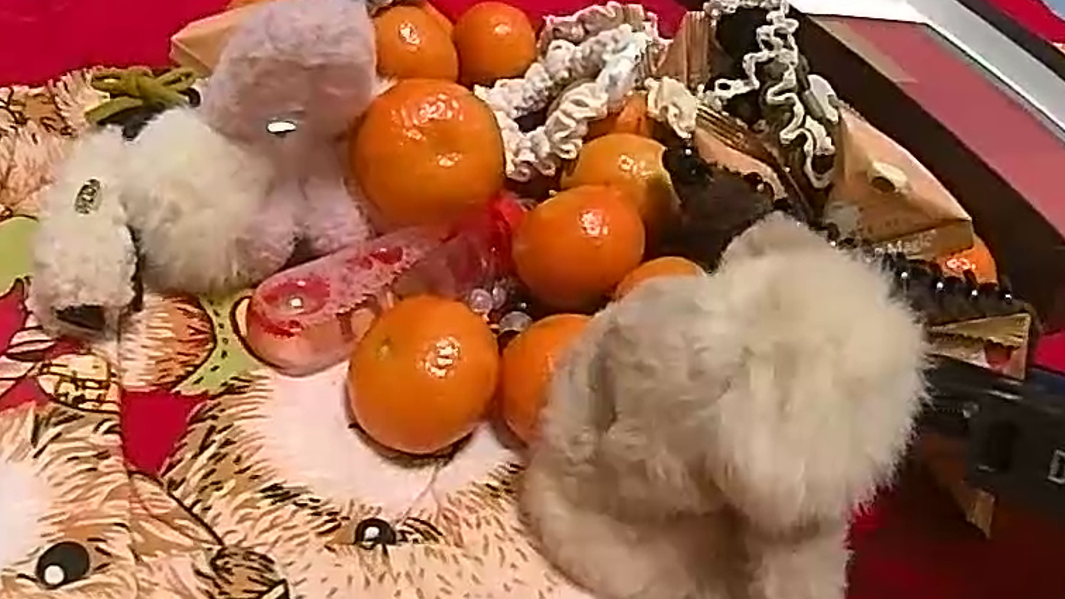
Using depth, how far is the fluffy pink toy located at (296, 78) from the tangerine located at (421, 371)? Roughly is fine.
~8 centimetres

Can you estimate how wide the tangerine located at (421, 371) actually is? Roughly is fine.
~3 centimetres

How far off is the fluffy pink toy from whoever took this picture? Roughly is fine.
~20 centimetres

